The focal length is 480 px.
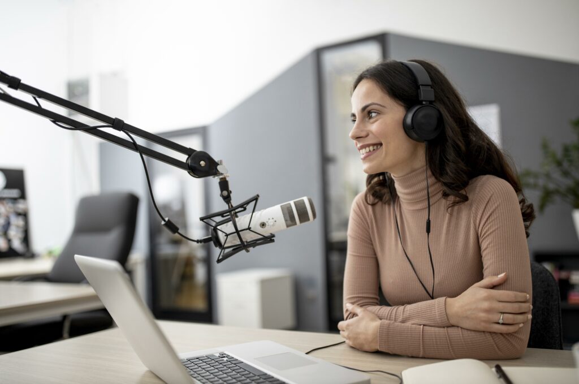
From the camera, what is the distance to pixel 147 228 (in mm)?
5520

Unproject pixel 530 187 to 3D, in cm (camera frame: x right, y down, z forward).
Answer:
(173, -3, 342)

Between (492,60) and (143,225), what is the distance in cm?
401

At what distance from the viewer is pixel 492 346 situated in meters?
0.96

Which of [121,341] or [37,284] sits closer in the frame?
[121,341]

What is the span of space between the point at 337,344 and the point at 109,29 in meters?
5.07

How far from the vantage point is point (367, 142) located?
4.19ft

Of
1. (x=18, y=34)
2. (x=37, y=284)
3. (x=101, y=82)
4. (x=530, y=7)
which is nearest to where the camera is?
(x=37, y=284)

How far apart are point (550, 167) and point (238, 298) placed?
2663 mm

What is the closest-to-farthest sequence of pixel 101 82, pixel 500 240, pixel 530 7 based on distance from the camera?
pixel 500 240, pixel 530 7, pixel 101 82

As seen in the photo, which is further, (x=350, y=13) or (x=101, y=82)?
(x=101, y=82)

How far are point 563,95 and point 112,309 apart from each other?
11.9 feet

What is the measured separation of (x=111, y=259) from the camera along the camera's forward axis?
2.41m

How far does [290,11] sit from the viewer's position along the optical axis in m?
4.38

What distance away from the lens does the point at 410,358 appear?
0.97 meters

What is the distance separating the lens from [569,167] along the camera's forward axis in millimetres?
3359

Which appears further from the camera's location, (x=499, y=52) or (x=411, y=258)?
(x=499, y=52)

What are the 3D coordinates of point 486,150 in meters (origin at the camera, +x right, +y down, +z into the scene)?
(0.53, -0.11, 1.29)

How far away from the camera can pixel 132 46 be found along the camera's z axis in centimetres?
535

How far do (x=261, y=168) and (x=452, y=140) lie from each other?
3458mm

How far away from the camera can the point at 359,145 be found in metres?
1.29

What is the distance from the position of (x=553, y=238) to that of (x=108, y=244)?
3.05 metres

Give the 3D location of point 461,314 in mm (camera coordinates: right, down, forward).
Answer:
(363, 259, 1010)
